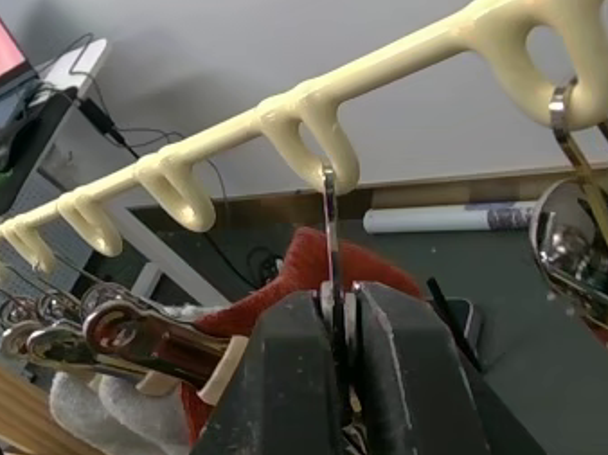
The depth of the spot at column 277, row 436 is 6.5 centimeters.
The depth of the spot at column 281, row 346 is 7.8 centimeters.
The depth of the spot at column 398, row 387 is 7.2 centimeters.
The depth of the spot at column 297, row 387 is 7.1 centimeters.
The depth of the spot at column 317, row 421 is 6.7 centimeters.
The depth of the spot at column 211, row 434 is 6.9 centimeters.
